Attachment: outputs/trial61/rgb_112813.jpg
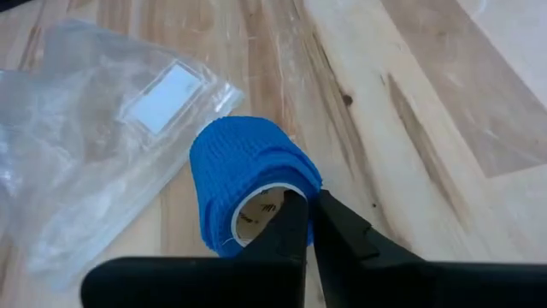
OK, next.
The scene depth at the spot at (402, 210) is 14.6 centimeters.
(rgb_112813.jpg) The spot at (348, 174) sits 15.8 centimeters from the camera.
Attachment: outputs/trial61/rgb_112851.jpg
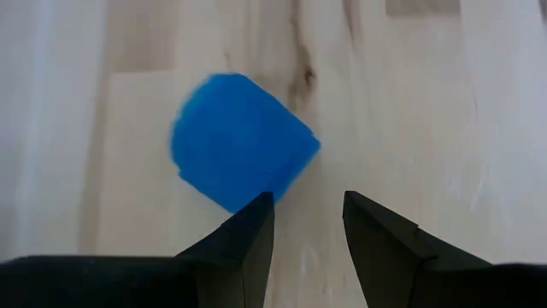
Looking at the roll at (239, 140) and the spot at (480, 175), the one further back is the spot at (480, 175).
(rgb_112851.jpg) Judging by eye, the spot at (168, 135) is 17.2 centimeters from the camera.
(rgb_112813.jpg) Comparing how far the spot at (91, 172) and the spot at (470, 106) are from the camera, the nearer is the spot at (470, 106).
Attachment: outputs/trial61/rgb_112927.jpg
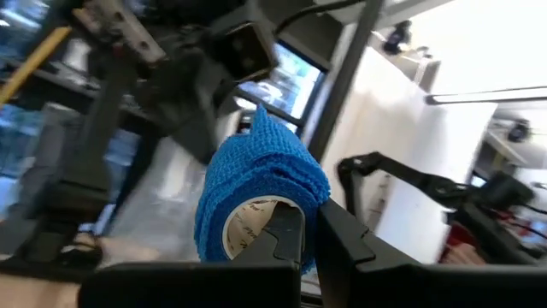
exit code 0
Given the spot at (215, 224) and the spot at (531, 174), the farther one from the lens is the spot at (531, 174).
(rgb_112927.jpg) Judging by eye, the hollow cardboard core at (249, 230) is 9.8 centimeters from the camera.
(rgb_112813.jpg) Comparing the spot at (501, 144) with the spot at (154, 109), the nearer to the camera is the spot at (501, 144).
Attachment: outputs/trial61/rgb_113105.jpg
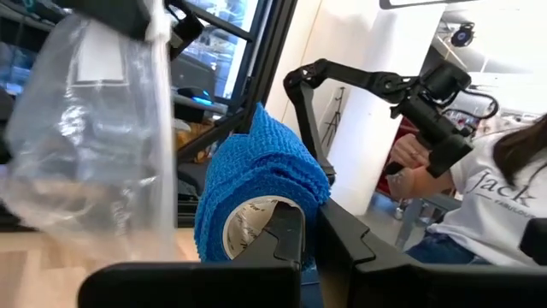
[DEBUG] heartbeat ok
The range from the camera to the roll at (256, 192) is 9.7 centimeters.
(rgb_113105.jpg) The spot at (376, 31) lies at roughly 279.2 centimeters from the camera.
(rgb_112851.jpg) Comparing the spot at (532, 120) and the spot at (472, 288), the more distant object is the spot at (532, 120).
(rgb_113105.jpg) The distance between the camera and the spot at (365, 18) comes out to 278.7 centimeters.
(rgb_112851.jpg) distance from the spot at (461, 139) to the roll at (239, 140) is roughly 13.0 centimeters
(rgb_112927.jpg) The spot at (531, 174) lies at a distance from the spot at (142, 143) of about 443.7 centimeters.
